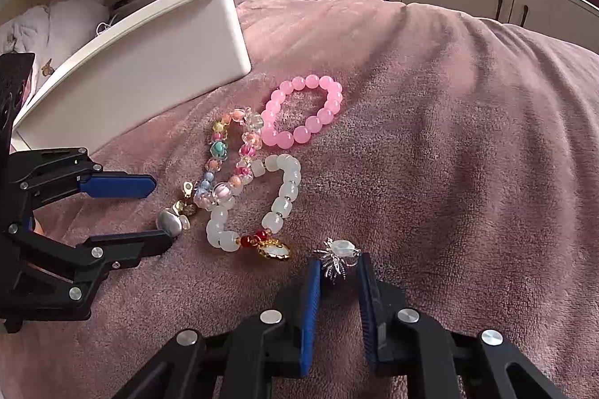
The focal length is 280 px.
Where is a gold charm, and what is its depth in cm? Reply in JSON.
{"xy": [272, 248], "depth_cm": 12.4}
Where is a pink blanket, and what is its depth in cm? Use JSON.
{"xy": [508, 176], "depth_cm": 13.4}
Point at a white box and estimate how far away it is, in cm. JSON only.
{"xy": [180, 47], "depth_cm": 18.7}
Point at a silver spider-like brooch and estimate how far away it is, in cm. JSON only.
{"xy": [339, 254], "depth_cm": 12.2}
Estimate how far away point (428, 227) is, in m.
0.13
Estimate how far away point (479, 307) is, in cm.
10.1
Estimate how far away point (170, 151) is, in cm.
18.5
